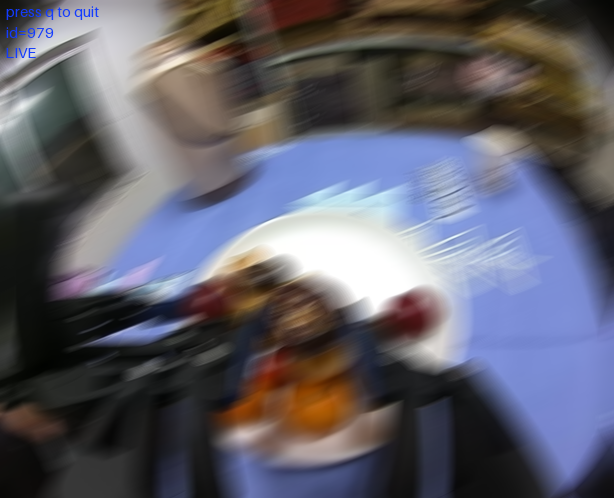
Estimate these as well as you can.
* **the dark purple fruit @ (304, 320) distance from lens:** 107 millimetres
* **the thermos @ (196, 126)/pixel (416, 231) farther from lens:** the thermos @ (196, 126)
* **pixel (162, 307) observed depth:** 149 millimetres
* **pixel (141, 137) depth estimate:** 1053 millimetres
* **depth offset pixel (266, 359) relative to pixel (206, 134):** -202 millimetres
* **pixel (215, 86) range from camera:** 327 millimetres
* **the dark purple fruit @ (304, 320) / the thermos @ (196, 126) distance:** 403 millimetres
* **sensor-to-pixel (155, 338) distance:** 248 millimetres
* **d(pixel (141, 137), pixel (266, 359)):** 1520 millimetres
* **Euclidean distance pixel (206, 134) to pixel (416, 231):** 383 millimetres
